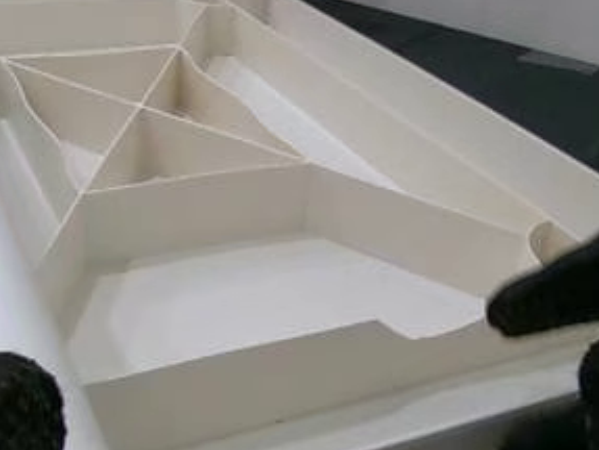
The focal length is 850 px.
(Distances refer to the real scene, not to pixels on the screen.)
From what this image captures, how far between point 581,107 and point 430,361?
1.141 ft

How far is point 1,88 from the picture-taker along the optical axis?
0.407 metres

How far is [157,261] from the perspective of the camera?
31.9cm

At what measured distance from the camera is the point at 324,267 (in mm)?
330

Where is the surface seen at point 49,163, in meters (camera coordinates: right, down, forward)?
(-0.110, -0.027, 0.374)

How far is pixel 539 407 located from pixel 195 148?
19.2 centimetres

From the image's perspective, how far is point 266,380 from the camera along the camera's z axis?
22.6 centimetres

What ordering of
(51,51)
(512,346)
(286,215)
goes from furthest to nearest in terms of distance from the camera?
(51,51) → (286,215) → (512,346)

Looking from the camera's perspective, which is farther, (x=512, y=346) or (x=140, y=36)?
(x=140, y=36)

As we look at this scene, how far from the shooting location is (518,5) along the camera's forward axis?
65.3 cm

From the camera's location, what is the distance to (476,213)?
0.362 metres

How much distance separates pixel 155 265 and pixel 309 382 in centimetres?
10.4

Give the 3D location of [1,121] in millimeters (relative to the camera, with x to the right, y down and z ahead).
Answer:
(-142, -49, 406)

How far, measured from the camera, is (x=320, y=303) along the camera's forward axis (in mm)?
308

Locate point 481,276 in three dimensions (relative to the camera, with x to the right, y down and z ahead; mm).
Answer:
(67, 19, 318)

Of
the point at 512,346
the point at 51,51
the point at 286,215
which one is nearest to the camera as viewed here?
the point at 512,346

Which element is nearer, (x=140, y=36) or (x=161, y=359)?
(x=161, y=359)

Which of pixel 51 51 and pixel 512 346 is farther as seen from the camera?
pixel 51 51

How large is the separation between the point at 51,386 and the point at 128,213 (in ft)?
0.712

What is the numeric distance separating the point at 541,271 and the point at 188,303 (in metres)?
0.122

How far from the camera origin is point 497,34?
66.8 centimetres

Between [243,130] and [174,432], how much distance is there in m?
0.216

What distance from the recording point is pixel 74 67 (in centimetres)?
43.2
